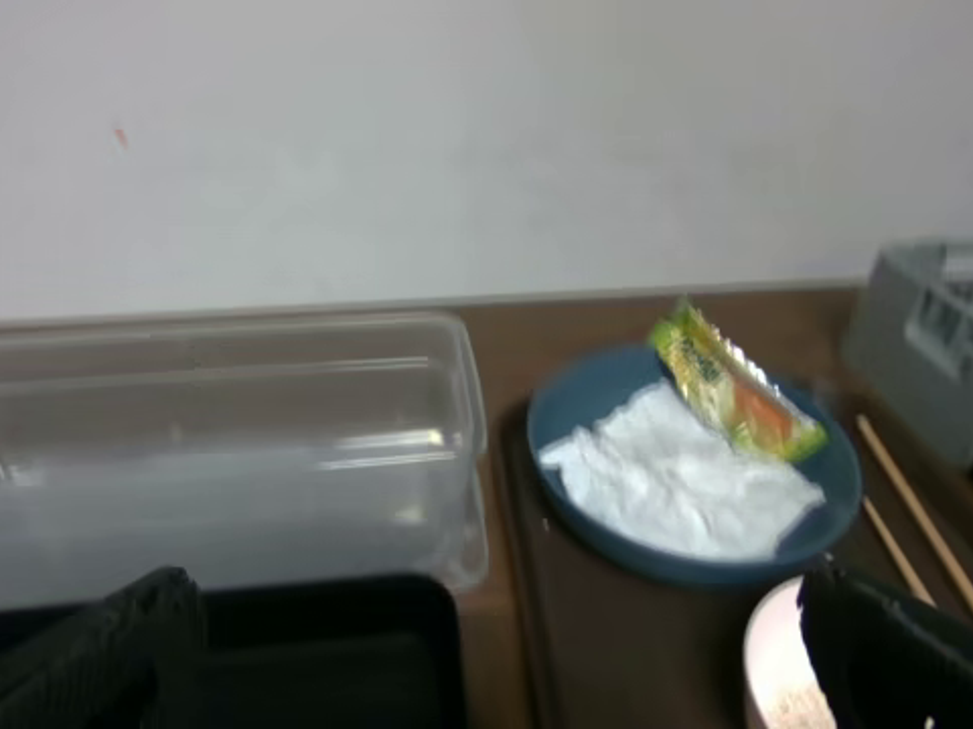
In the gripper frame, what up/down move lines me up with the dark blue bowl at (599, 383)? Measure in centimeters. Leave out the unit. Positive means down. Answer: 15.3
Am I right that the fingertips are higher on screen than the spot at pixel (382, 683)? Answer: yes
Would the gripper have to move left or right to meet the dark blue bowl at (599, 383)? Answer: right
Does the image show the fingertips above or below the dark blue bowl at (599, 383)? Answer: below
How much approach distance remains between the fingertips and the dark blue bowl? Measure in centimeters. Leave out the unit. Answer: 35.8
